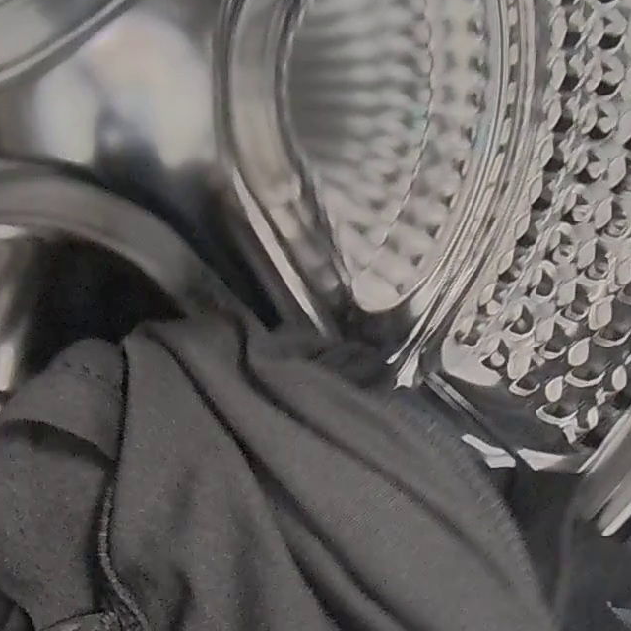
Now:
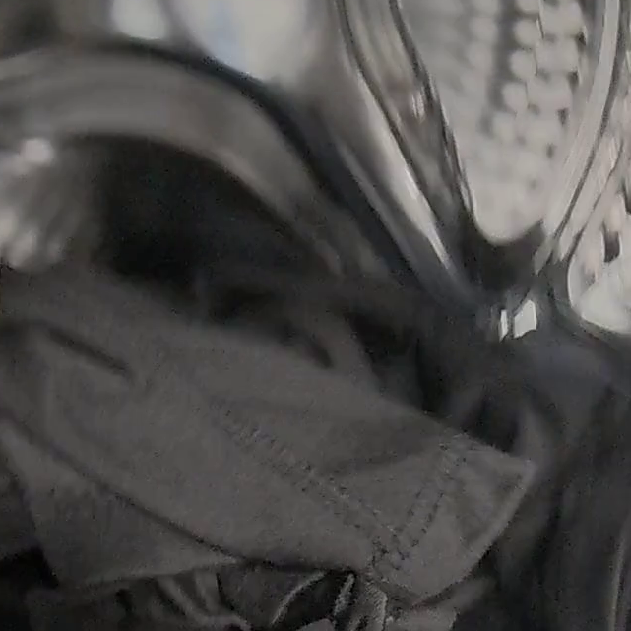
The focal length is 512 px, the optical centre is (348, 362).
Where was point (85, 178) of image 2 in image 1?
[10, 259]
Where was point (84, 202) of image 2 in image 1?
[8, 276]
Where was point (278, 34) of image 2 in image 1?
[183, 143]
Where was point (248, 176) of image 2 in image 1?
[148, 265]
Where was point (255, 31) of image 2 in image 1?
[164, 140]
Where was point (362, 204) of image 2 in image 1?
[247, 280]
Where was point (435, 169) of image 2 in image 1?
[314, 254]
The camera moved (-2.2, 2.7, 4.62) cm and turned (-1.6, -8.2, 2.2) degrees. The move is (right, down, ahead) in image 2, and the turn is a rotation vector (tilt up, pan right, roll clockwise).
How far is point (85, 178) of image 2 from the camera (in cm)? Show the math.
In image 1: (10, 259)
Lens distortion: too large to triangulate
Depth by eye ≈ 20.1 cm
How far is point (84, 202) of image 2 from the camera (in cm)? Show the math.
In image 1: (8, 276)
Lens distortion: too large to triangulate
Depth by eye ≈ 20.9 cm
